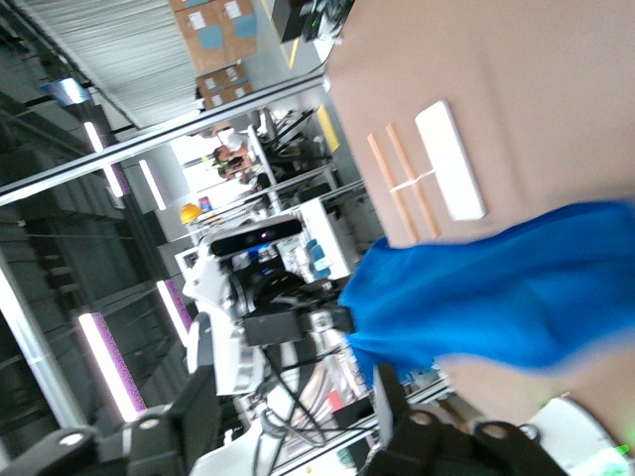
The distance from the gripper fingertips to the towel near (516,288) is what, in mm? About 232 millimeters.
